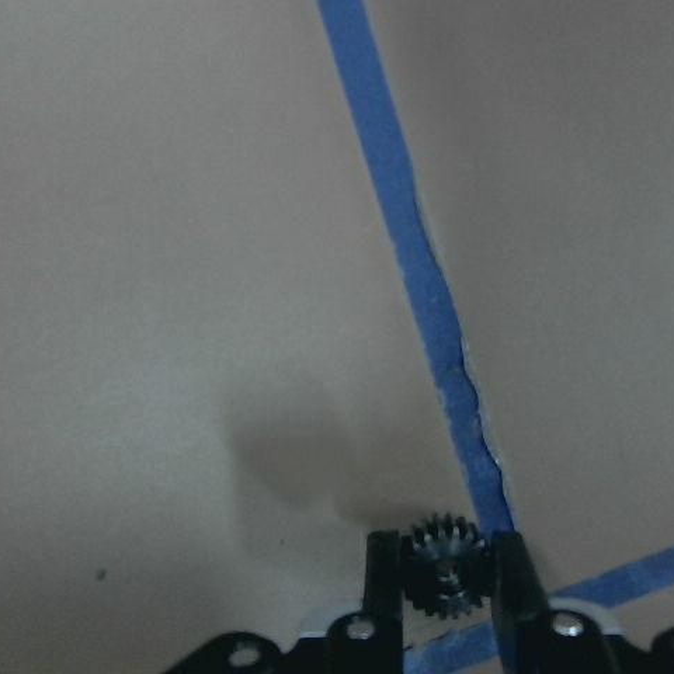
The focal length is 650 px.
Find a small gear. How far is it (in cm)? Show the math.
Position in the image: (444, 551)
Opposite edges: (445, 517), (445, 618)
Apparent size = 618 − 517 = 101 px
Physical size ≈ 2.5 cm
Depth = focal length × physical size ÷ apparent size = 650 × 2.5 ÷ 101 = 16.1 cm
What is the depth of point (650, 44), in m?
0.175
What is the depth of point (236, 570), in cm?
17.9
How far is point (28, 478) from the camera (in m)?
0.171
